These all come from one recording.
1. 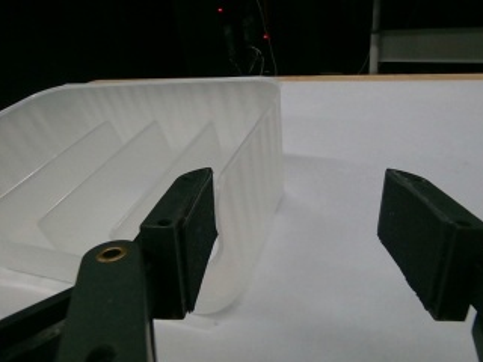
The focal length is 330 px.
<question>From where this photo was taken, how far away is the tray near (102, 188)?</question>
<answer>23.1 centimetres.</answer>
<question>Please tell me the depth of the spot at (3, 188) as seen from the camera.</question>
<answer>27.8 centimetres.</answer>
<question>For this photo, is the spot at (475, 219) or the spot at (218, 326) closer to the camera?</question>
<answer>The spot at (475, 219).</answer>
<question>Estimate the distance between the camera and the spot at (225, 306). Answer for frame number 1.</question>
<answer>19.8 centimetres.</answer>
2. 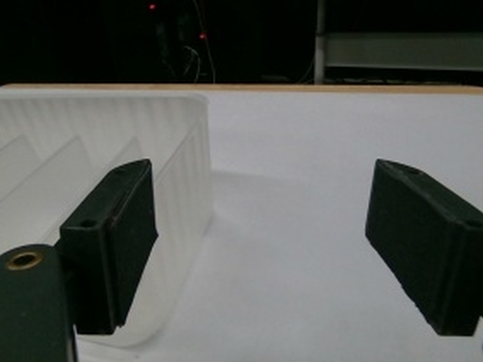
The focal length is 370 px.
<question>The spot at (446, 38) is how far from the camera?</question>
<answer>142.2 centimetres.</answer>
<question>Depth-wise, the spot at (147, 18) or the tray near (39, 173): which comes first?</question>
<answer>The tray near (39, 173).</answer>
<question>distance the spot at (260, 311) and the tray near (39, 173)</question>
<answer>16.6 centimetres.</answer>
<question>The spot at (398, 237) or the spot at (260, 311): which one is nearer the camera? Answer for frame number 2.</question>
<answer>The spot at (398, 237).</answer>
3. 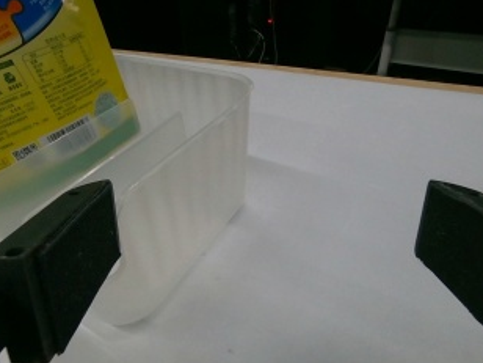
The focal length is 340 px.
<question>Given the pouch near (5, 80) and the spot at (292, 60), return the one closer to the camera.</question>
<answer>The pouch near (5, 80).</answer>
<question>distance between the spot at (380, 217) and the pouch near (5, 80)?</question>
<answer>25.8 centimetres.</answer>
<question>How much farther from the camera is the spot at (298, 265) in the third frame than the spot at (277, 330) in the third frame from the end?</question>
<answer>2.9 centimetres.</answer>
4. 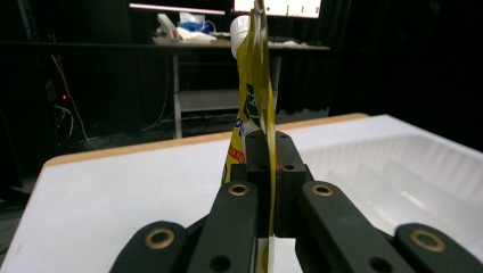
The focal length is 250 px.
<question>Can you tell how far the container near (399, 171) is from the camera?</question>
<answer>35.7 centimetres.</answer>
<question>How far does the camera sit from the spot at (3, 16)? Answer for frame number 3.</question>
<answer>19.6 centimetres.</answer>
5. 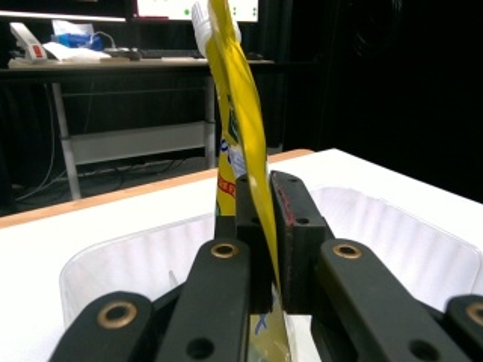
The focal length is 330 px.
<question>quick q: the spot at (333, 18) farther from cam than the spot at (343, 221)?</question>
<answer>Yes.</answer>
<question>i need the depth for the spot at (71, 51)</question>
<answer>113.7 centimetres.</answer>
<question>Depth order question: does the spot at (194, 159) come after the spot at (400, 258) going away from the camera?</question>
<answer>Yes.</answer>
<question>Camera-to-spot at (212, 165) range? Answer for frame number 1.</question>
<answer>24.8 centimetres.</answer>
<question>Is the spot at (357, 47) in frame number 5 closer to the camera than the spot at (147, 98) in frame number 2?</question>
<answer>No.</answer>
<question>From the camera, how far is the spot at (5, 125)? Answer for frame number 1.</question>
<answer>28.2 centimetres.</answer>
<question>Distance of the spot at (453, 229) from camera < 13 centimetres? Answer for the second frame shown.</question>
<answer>Yes.</answer>
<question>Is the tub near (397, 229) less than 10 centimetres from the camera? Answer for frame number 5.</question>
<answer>No.</answer>
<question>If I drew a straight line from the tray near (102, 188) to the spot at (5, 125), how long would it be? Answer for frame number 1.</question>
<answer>12.0 centimetres.</answer>
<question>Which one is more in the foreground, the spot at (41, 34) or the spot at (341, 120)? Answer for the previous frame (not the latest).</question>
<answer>The spot at (341, 120).</answer>
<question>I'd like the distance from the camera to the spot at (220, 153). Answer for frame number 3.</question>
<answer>19.0 centimetres.</answer>
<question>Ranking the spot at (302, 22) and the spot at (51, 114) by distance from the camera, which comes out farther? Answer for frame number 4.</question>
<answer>The spot at (302, 22).</answer>
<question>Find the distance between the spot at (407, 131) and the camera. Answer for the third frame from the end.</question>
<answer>31.7 centimetres.</answer>
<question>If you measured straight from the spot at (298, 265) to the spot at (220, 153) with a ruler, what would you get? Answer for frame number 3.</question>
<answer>8.4 centimetres.</answer>
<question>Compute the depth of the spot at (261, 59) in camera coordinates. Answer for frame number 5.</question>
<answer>143.1 centimetres.</answer>
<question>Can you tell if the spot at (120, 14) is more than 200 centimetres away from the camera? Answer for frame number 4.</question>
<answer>No.</answer>
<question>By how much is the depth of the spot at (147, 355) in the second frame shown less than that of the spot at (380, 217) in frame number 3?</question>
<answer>3.6 centimetres.</answer>
